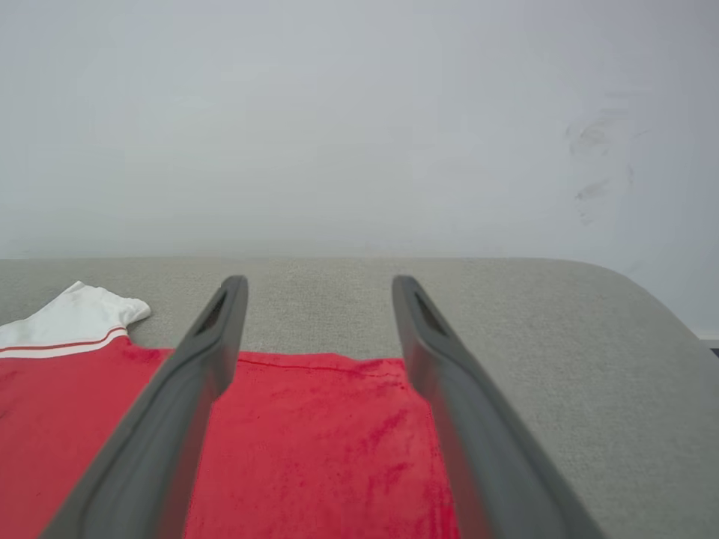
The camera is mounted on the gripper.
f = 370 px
Input: Camera distance of point column 488, row 205 (centimetres)?
Output: 64.1
Input: quick check: point column 299, row 40 or point column 22, row 194 closer to cam?
Output: point column 299, row 40
Input: Which object, point column 69, row 463 or point column 473, row 170, has more distance to the camera?
Output: point column 473, row 170
Input: Tell me the distance from the camera to point column 613, row 114. Answer in centimetres.
Output: 56.4
Input: If you measured straight from point column 473, row 170 to point column 69, row 463 with a ruler, what would you get (centimetres)?
Output: 61.6
Input: Find the distance between point column 75, row 418 and the camera. Answer in centimetres.
Output: 25.6
